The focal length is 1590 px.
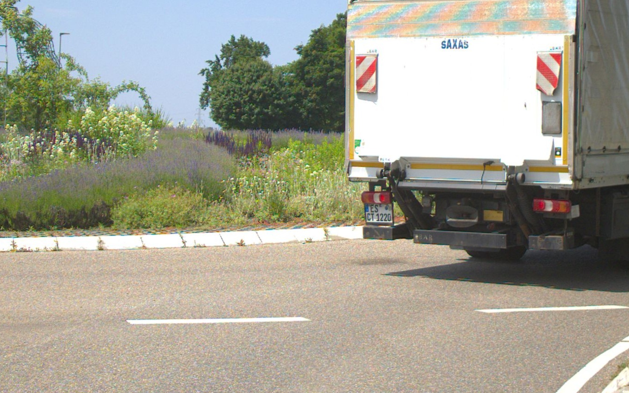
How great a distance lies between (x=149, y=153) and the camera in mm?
25126

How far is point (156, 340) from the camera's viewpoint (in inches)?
456

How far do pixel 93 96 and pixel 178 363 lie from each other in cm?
1787

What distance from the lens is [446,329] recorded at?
1249 cm

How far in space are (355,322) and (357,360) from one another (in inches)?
83.0

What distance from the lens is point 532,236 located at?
15563 mm

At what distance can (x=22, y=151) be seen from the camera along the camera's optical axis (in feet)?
76.3

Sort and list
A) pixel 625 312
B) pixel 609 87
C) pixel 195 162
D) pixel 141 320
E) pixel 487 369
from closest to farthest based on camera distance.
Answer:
pixel 487 369 → pixel 141 320 → pixel 625 312 → pixel 609 87 → pixel 195 162

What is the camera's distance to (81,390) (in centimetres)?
940

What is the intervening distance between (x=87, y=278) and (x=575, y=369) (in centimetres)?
677

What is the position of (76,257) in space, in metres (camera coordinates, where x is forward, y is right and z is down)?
(18.03, -2.71, 0.69)

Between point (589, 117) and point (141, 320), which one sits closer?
point (141, 320)

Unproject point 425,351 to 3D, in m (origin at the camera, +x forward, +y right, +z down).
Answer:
(11.36, 0.79, 1.09)

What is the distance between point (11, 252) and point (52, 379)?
8.97 meters

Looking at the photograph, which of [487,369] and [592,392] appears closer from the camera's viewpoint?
[592,392]

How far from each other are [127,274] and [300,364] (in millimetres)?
6087

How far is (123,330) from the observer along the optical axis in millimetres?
12112

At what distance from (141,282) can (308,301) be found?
2.03m

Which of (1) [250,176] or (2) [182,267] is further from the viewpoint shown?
(1) [250,176]

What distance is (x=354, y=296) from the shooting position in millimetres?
14948

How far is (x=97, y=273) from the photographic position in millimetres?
16547

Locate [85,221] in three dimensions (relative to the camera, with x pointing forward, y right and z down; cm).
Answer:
(1994, -288, 32)

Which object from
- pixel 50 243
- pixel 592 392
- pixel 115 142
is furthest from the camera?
pixel 115 142
